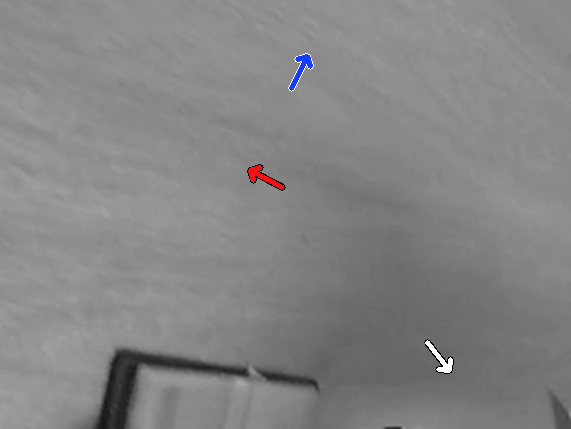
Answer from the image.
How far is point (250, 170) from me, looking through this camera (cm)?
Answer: Around 40.0cm.
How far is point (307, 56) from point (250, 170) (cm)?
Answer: Straight line: 7.7cm.
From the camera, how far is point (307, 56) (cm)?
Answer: Estimated at 43.2cm.
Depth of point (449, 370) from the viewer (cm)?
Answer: Somewhere near 59.9cm.
